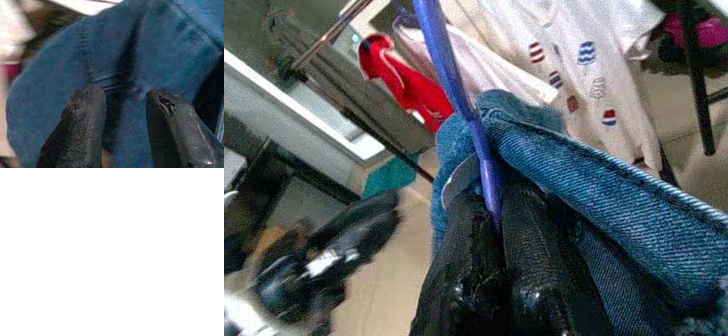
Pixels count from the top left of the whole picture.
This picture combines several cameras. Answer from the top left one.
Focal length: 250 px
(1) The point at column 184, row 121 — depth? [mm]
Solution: Looks like 72 millimetres.
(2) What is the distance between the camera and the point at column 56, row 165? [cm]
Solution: Approximately 6.2 centimetres.
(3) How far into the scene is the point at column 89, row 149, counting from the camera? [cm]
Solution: Close to 6.6 centimetres.
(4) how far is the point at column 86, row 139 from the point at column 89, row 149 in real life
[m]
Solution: It's about 0.003 metres.
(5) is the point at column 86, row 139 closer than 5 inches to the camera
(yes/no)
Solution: Yes.
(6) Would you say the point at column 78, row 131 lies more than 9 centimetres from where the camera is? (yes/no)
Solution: No.
